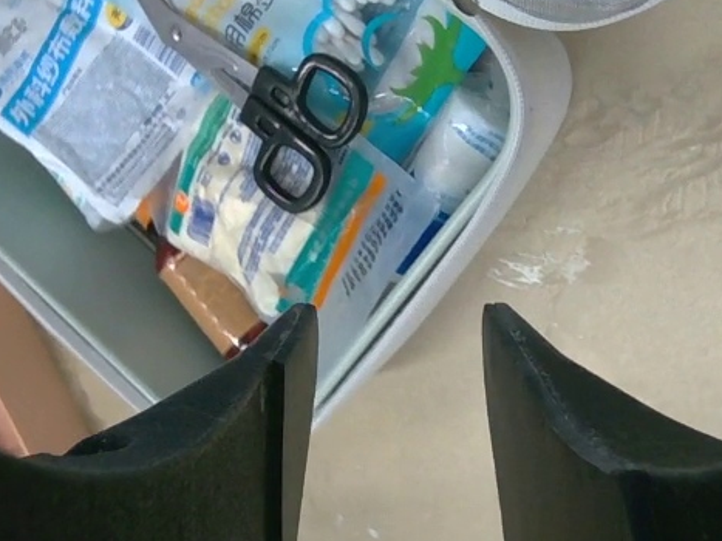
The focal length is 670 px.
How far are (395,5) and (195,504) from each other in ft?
0.73

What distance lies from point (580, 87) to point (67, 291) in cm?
24.6

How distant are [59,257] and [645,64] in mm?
279

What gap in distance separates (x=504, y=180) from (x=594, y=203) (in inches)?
3.43

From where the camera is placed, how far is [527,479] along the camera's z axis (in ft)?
0.31

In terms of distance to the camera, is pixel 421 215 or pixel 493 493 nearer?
pixel 421 215

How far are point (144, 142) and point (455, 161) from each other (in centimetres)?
14.2

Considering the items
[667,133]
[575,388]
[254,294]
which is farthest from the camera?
[254,294]

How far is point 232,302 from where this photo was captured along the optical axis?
0.31 m

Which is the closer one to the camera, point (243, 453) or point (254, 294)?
point (243, 453)

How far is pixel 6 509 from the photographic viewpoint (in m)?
0.04

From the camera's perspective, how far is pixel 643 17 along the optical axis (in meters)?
0.24

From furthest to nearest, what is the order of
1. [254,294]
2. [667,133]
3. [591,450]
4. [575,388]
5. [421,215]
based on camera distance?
[254,294] → [667,133] → [421,215] → [575,388] → [591,450]

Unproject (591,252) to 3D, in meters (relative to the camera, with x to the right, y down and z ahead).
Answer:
(0.098, -0.008, 0.279)

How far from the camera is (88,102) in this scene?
11.94 inches

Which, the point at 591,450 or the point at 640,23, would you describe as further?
the point at 640,23

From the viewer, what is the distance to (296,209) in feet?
0.87

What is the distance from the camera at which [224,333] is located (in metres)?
0.31

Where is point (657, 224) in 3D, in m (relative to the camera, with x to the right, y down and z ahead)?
(0.120, -0.018, 0.263)

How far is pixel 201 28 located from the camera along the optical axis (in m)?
0.27

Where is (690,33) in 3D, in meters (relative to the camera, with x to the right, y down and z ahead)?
(0.122, -0.088, 0.237)

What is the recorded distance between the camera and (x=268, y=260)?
0.923 ft

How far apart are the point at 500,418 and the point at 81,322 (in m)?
0.24
